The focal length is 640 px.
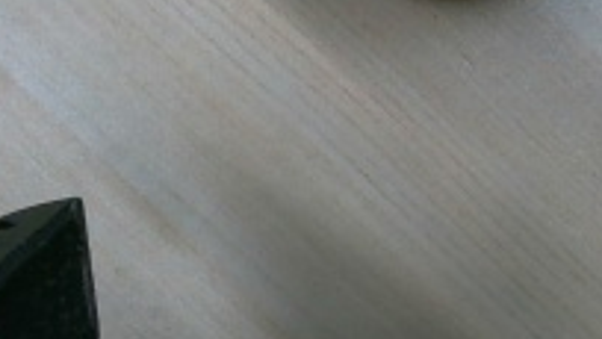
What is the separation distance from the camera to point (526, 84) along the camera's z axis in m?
0.125

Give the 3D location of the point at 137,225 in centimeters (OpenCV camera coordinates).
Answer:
(-3.3, 1.1, 13.3)

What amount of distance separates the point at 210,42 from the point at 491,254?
7.1 centimetres

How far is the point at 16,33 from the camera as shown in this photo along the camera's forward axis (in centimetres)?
13.0

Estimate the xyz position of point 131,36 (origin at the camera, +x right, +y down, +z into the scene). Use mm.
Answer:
(-33, -26, 129)

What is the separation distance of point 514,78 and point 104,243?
0.090 meters

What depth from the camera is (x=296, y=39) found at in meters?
0.127

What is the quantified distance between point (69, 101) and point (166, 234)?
33 millimetres

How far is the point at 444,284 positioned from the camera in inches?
5.17

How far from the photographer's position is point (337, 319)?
13.4 cm

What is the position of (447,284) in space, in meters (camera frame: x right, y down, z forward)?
(0.030, 0.024, 0.131)

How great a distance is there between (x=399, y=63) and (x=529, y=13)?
27mm

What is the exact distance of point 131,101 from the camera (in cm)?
13.0

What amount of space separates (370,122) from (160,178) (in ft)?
0.143

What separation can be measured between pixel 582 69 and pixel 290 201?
0.210 ft

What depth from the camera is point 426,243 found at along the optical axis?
5.14 inches

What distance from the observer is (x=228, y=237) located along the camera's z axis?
133 mm

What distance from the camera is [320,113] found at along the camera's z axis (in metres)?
0.128
